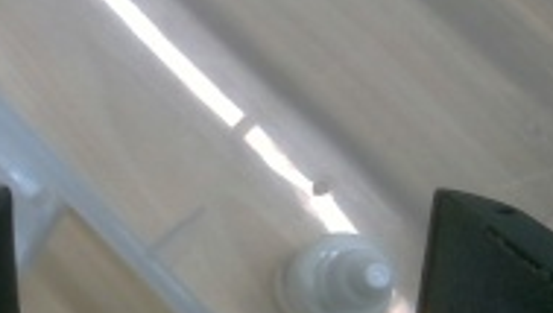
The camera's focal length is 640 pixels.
### Estimate the camera's range to the small white knob at [332, 282]. Answer in inches. Return JSON.
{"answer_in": 10.0}

### Estimate the camera's range to the surface at [513, 51]. Answer in inches. Return JSON.
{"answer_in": 11.3}

### Estimate the camera's range to the surface at [490, 241]. Answer in inches. Return JSON.
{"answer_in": 3.6}

### Estimate the camera's range to the surface at [89, 77]. Answer in inches. Return JSON.
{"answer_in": 10.1}

### Estimate the camera's range to the surface at [422, 30]. Answer in inches. Return JSON.
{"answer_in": 11.1}

### Estimate the camera's range to the surface at [294, 168]. Answer in inches. Return JSON.
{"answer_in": 10.3}

